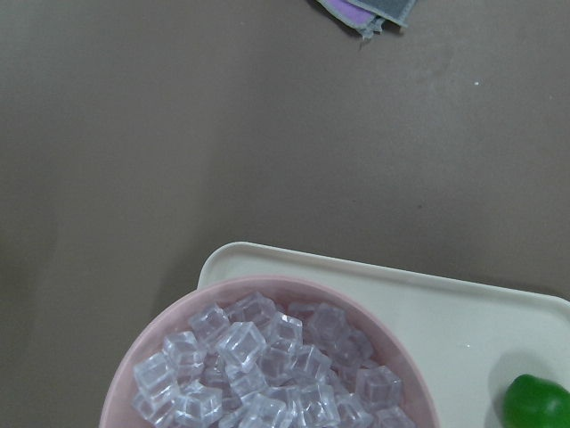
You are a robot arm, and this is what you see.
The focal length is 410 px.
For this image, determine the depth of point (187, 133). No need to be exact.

39 centimeters

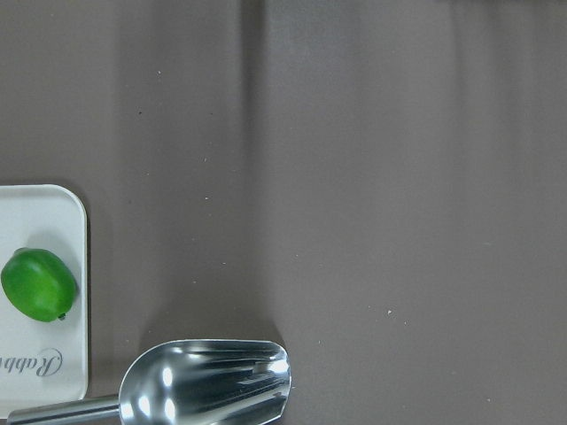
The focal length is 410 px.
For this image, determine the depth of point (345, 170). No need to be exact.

39 centimeters

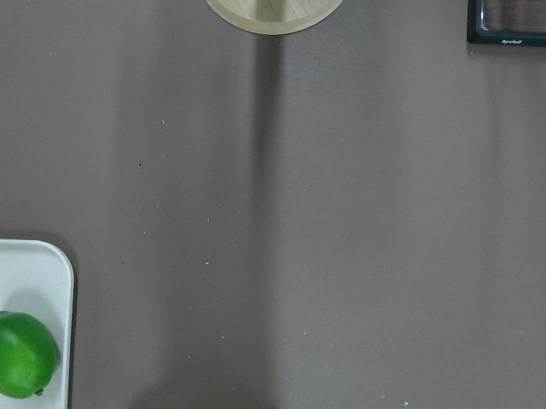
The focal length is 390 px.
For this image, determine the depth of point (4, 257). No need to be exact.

35 centimeters

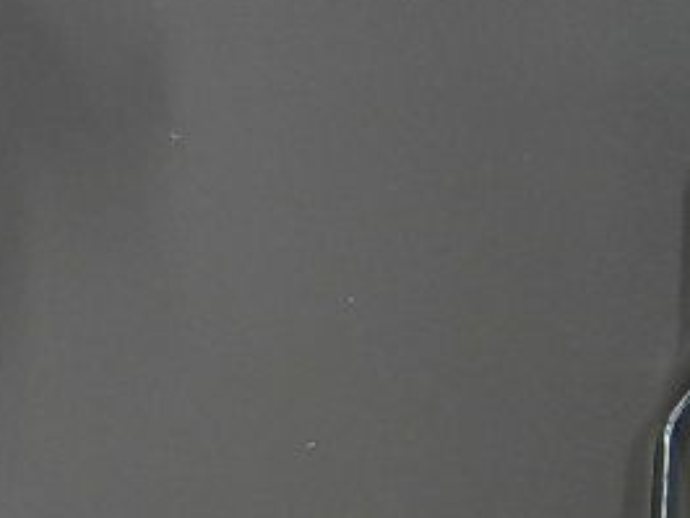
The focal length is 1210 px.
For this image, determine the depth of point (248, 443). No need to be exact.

36 centimeters

